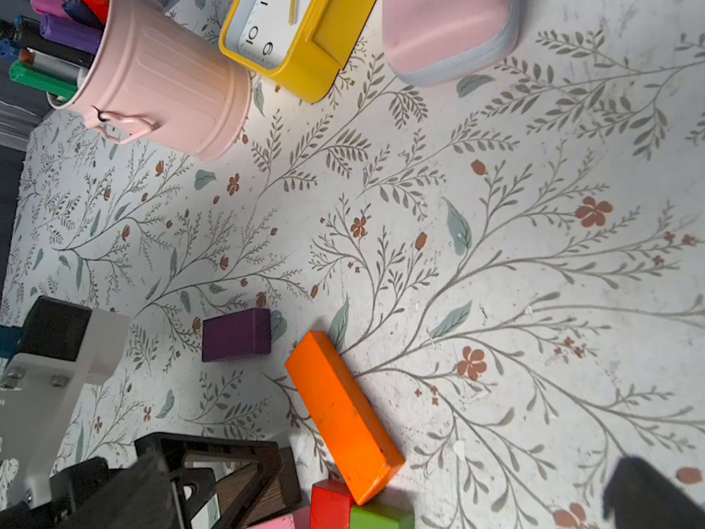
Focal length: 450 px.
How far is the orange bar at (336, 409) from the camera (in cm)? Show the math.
Physical size ≈ 9.0 cm
Opposite edges: (298, 345), (383, 487)
Size in the image = √((383 - 298)² + (487 - 345)²) = 165 px
Depth = focal length × physical size / size in the image = 450 × 9.0 / 165 = 24.5 cm
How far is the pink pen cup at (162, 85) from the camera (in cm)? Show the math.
Physical size ≈ 8.7 cm
Opposite edges: (135, 140), (190, 31)
Size in the image = √((190 - 135)² + (140 - 31)²) = 122 px
Depth = focal length × physical size / size in the image = 450 × 8.7 / 122 = 32.1 cm
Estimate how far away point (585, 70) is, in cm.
22.6
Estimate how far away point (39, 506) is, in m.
0.190
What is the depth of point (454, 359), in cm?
23.6
